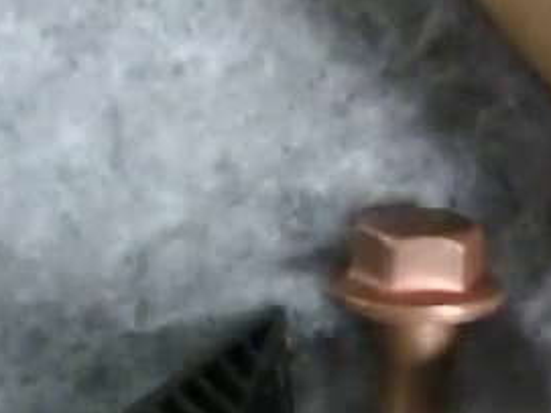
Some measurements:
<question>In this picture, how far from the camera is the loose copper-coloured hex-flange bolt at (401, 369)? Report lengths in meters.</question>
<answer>The depth is 0.103 meters.</answer>
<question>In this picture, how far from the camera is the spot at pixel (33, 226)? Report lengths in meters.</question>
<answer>The depth is 0.111 meters.</answer>
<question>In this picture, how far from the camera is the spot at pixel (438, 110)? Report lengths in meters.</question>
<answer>The depth is 0.104 meters.</answer>
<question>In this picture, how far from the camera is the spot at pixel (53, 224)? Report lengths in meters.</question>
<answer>The depth is 0.111 meters.</answer>
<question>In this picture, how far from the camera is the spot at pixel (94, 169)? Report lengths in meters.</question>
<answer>The depth is 0.109 meters.</answer>
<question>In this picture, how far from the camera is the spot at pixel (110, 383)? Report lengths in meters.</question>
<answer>The depth is 0.114 meters.</answer>
